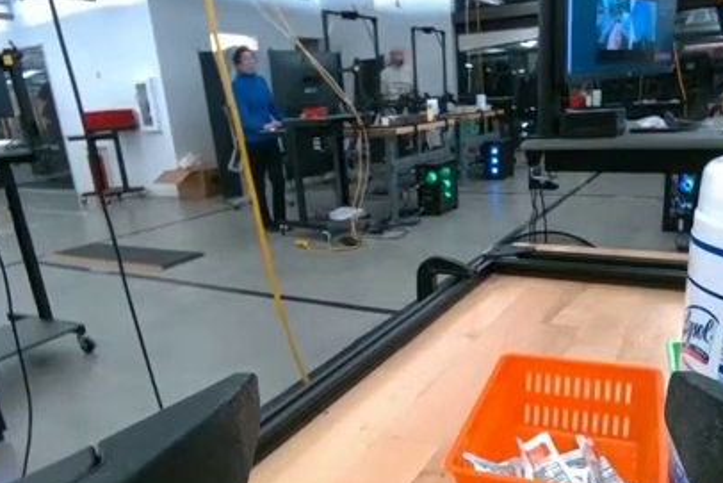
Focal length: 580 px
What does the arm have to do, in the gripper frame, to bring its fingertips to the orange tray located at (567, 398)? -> Right: 101 millimeters, then down: 153 millimeters, then forward: 258 millimeters.
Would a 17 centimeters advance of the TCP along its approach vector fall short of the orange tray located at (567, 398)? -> Yes.
